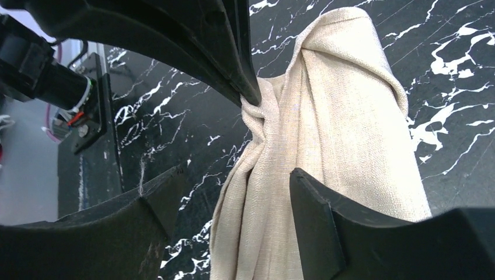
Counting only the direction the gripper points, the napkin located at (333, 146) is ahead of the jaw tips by 2.8 cm.
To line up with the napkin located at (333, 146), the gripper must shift right.
